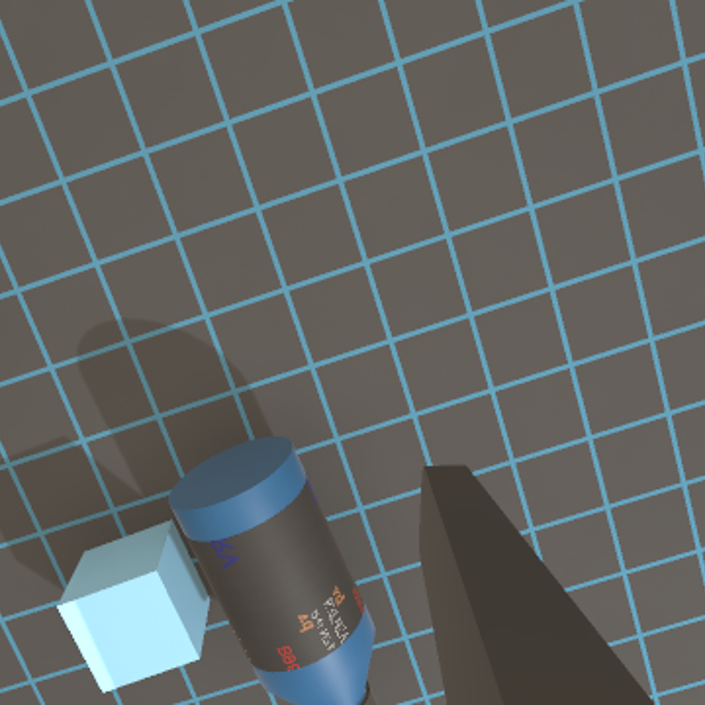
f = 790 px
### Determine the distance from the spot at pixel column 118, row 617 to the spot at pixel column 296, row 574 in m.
0.08

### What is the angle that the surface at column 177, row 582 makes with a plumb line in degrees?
0

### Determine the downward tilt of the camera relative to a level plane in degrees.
74

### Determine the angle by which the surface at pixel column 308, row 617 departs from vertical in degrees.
71

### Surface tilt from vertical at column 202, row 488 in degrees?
0

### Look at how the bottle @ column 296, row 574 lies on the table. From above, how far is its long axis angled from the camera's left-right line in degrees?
68

